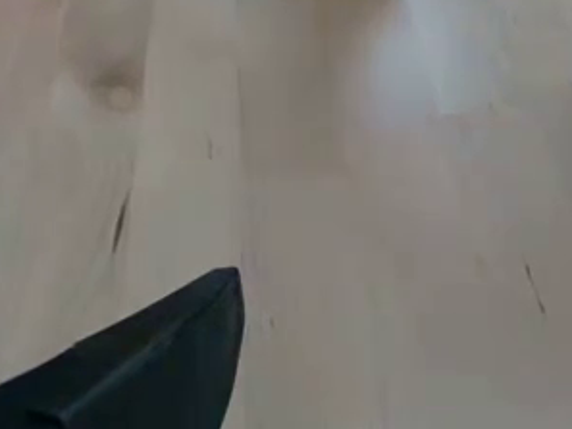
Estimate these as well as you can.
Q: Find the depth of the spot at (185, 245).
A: Approx. 0.27 meters
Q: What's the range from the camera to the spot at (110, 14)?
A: Approx. 0.36 meters
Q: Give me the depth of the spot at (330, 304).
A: Approx. 0.24 meters
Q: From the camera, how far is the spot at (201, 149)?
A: Approx. 0.30 meters
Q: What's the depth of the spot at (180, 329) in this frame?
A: Approx. 0.08 meters
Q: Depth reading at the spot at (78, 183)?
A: Approx. 0.30 meters
